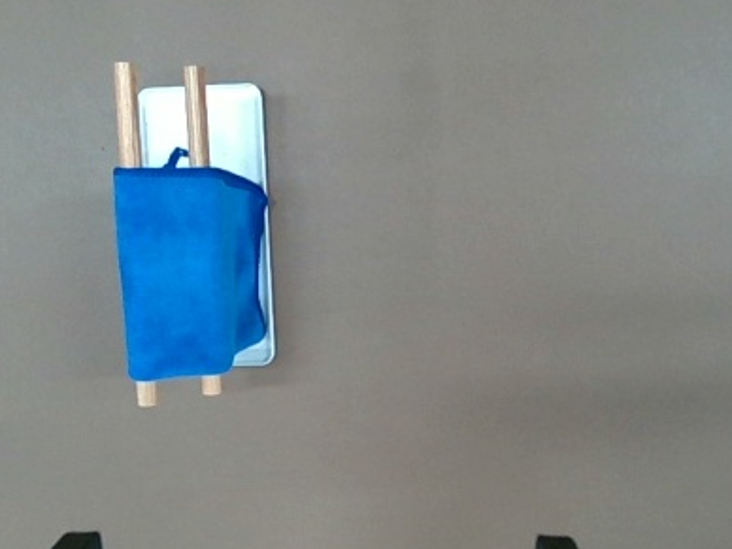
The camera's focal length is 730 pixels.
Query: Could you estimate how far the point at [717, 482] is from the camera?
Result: 63.8 centimeters
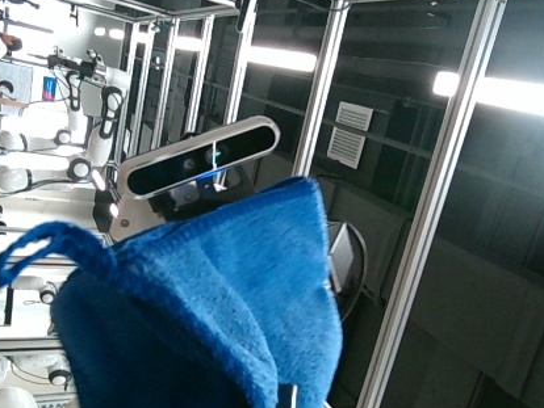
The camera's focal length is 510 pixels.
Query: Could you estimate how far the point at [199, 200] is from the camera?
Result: 34.3 centimeters
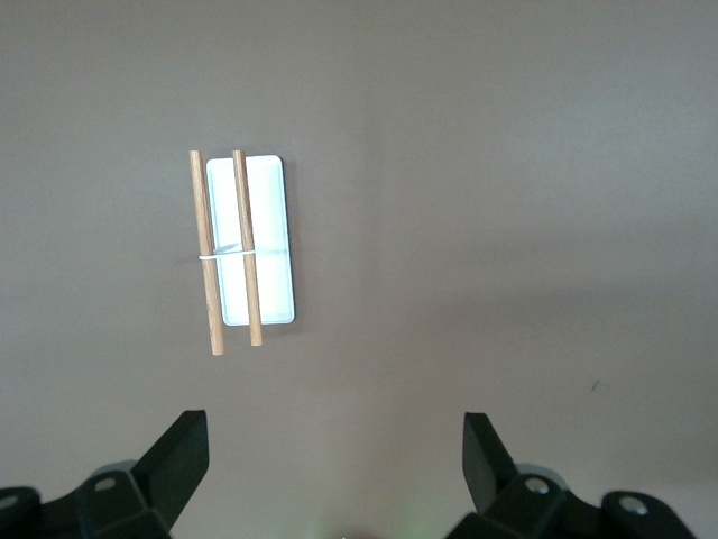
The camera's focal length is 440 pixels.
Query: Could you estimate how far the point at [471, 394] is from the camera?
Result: 65.9 centimeters
